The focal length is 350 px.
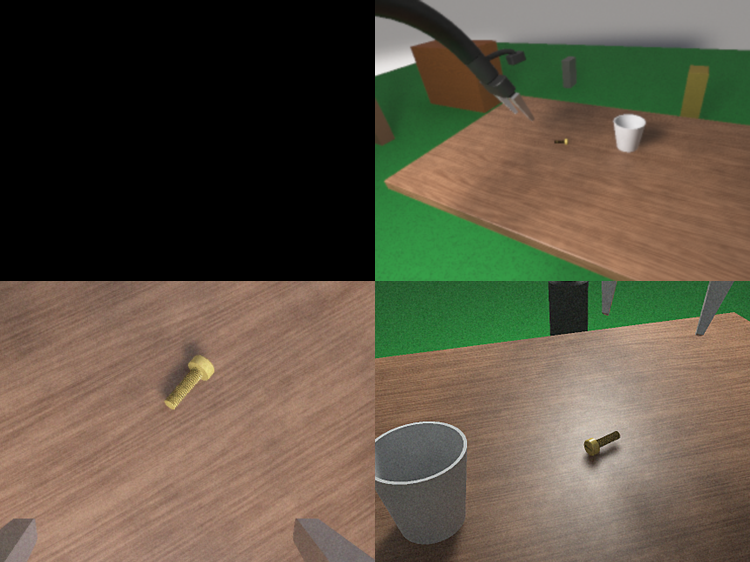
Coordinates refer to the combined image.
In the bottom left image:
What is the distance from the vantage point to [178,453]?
0.862 feet

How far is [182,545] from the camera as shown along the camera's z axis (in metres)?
0.251

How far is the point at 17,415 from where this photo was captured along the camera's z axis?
240 mm

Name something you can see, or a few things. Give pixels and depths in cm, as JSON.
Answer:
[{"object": "bolt", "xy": [197, 372], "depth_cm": 26.3}]

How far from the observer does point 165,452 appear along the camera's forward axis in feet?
0.854

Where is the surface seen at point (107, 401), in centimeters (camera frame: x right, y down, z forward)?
(-6.0, -1.5, 25.7)

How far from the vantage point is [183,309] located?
0.935 feet

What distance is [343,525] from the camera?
0.283m

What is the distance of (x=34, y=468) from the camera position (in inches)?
9.29

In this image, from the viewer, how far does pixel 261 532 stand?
267mm
